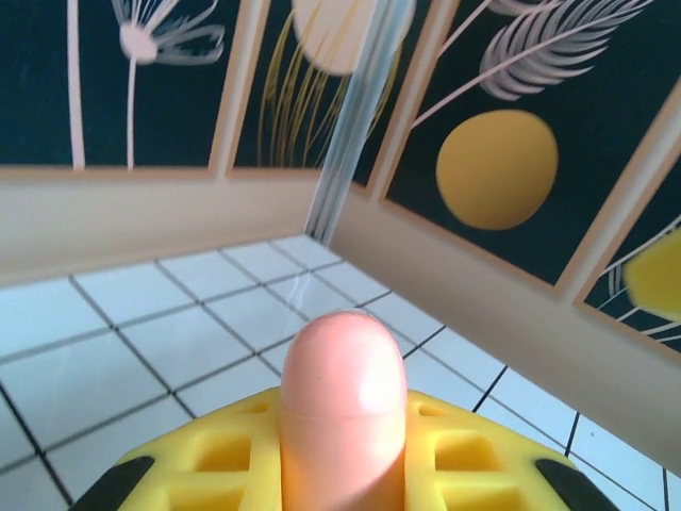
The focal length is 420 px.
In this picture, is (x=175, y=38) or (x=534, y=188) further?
(x=534, y=188)

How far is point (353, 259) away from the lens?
79.9 centimetres

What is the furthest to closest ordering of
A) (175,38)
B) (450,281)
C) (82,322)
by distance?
1. (450,281)
2. (175,38)
3. (82,322)

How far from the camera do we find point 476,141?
2.100 feet

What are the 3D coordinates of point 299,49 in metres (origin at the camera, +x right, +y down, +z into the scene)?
(-0.055, -0.294, 0.590)

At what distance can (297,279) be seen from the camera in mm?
612

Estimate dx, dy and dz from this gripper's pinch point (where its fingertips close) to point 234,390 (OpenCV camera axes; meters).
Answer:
(-0.098, 0.088, 0.296)

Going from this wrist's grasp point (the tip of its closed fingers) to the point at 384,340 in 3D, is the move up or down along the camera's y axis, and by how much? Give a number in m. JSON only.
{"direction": "up", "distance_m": 0.019}

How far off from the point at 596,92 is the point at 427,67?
0.25 meters

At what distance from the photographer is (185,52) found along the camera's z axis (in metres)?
0.47

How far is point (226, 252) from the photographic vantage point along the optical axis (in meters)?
0.62

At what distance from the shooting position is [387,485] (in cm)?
6.7

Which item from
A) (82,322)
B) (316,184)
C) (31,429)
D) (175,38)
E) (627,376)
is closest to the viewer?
(31,429)

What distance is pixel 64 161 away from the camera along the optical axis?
42.5cm

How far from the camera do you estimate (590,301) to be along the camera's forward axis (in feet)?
1.90

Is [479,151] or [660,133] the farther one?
[479,151]

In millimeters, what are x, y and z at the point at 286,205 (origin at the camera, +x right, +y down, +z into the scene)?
(-91, -91, 740)

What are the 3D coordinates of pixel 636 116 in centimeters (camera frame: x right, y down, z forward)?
(37.2, -17.6, 51.9)

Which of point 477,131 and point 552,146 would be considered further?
point 477,131

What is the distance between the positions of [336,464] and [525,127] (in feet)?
2.07

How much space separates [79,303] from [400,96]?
0.56 metres

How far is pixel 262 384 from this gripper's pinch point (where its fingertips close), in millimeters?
335

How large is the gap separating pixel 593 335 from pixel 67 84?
69.7cm

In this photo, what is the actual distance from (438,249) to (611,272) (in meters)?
0.25

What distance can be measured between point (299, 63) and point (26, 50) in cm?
33.9

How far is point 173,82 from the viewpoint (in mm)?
474

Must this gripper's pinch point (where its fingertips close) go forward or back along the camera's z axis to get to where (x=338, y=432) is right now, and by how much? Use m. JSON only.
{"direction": "back", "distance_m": 0.026}
